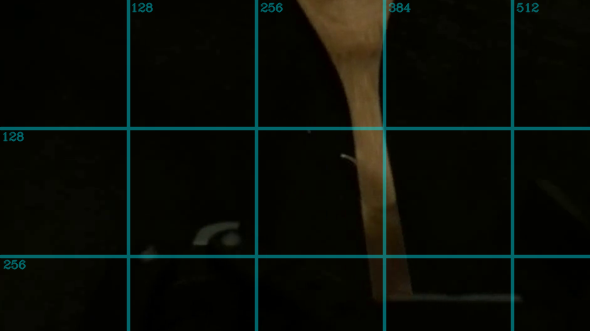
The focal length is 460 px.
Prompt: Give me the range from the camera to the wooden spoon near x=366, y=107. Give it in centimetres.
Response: roughly 19.3 cm

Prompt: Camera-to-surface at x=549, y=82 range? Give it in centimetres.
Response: roughly 19.0 cm

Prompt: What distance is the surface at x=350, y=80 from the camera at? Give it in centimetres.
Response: roughly 18.7 cm

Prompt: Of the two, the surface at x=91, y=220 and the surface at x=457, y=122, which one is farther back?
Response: the surface at x=91, y=220

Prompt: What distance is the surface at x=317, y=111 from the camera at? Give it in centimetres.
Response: roughly 20.2 cm

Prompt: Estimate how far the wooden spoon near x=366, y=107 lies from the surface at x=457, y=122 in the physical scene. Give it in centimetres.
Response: roughly 4.2 cm

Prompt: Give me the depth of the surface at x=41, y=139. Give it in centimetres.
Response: roughly 21.9 cm

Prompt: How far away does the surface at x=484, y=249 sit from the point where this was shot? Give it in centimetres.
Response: roughly 23.1 cm

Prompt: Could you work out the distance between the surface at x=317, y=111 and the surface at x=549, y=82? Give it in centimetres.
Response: roughly 9.8 cm

